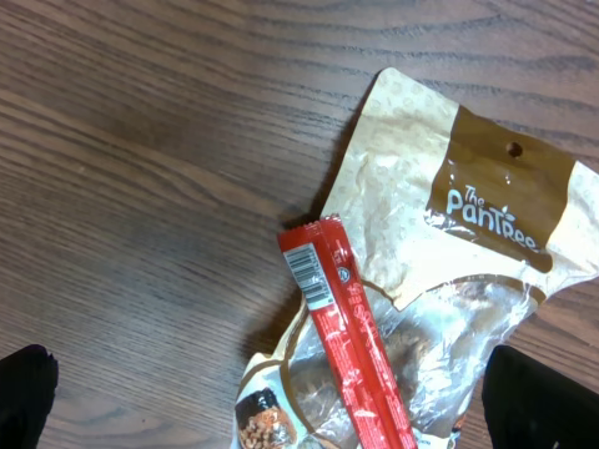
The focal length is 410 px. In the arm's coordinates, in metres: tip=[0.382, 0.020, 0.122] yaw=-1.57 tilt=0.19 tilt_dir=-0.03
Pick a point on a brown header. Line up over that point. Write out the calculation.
Brown header: at (501, 182)
Where the gripper would land: (259, 226)
Offset right in the image ~ 0.116 m
Offset up in the image ~ 0.027 m
Image right, in the arm's axes = (cos(yaw), sin(yaw)) = (cos(-1.57), sin(-1.57)) = (0.001, -1.000)
Image up, in the arm's axes = (-sin(yaw), cos(yaw)) = (1.000, 0.001)
Move = offset right * image right + offset up * image up = 0.116 * (0.001, -1.000) + 0.027 * (1.000, 0.001) = (0.027, -0.116) m
Target = tip + move = (0.382, 0.020) + (0.027, -0.116) = (0.409, -0.096) m
Length of the move = sqrt(0.027**2 + (-0.116)**2) = 0.119 m
Lined up before the move (within 0.02 m)? 0.119 >= 0.02, so no
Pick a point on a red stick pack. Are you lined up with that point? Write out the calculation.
Red stick pack: at (315, 245)
Where the gripper would land: (259, 226)
Offset right in the image ~ 0.027 m
Offset up in the image ~ -0.005 m
Image right, in the arm's axes = (cos(yaw), sin(yaw)) = (cos(-1.57), sin(-1.57)) = (0.001, -1.000)
Image up, in the arm's axes = (-sin(yaw), cos(yaw)) = (1.000, 0.001)
Move = offset right * image right + offset up * image up = 0.027 * (0.001, -1.000) + (-0.005) * (1.000, 0.001) = (-0.005, -0.027) m
Target = tip + move = (0.382, 0.020) + (-0.005, -0.027) = (0.377, -0.007) m
Length of the move = sqrt((-0.005)**2 + (-0.027)**2) = 0.027 m
Lined up (within 0.02 m)? 0.027 >= 0.02, so no
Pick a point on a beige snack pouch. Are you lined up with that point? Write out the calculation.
Beige snack pouch: at (481, 217)
Where the gripper would land: (259, 226)
Offset right in the image ~ 0.105 m
Offset up in the image ~ 0.012 m
Image right, in the arm's axes = (cos(yaw), sin(yaw)) = (cos(-1.57), sin(-1.57)) = (0.001, -1.000)
Image up, in the arm's axes = (-sin(yaw), cos(yaw)) = (1.000, 0.001)
Move = offset right * image right + offset up * image up = 0.105 * (0.001, -1.000) + 0.012 * (1.000, 0.001) = (0.012, -0.105) m
Target = tip + move = (0.382, 0.020) + (0.012, -0.105) = (0.394, -0.085) m
Length of the move = sqrt(0.012**2 + (-0.105)**2) = 0.106 m
Lined up (within 0.02 m)? 0.106 >= 0.02, so no
